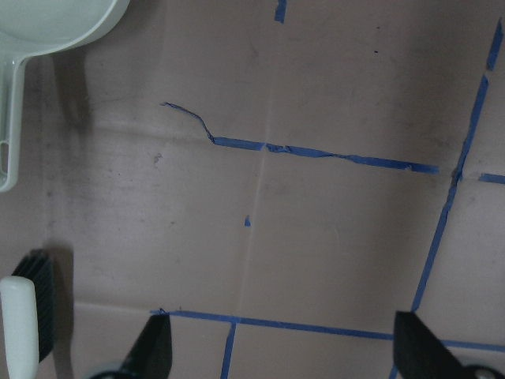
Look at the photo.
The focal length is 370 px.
What is the current distance between the fingertips and the dustpan handle at (x=11, y=67)?
a) 13.2 in
b) 25.5 in
a
Shift needed to aim at the pale green plastic dustpan, excluding any forward motion?
a) left by 9.5 in, down by 8.0 in
b) right by 9.5 in, up by 8.0 in
c) left by 9.5 in, up by 8.0 in
d) right by 9.5 in, down by 8.0 in
c
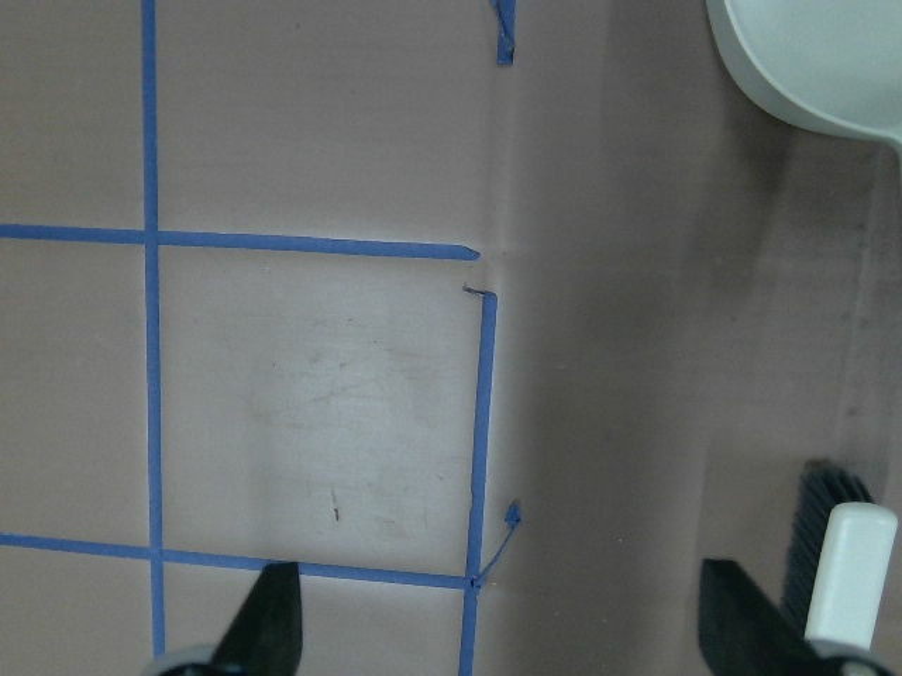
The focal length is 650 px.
What is the current distance between the fingertips and the white dustpan at (x=819, y=62)?
a) 24.4 in
b) 15.7 in
b
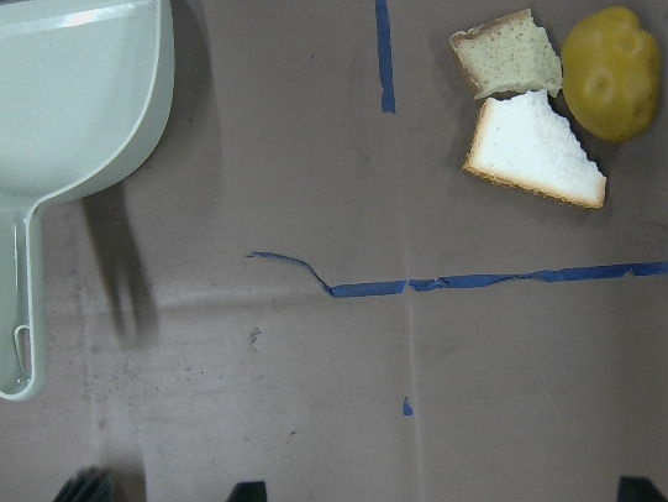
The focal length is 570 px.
What is the current distance between the fingertips and the dustpan handle at (x=22, y=340)?
a) 19.0 in
b) 6.6 in
c) 13.4 in
d) 9.4 in
c
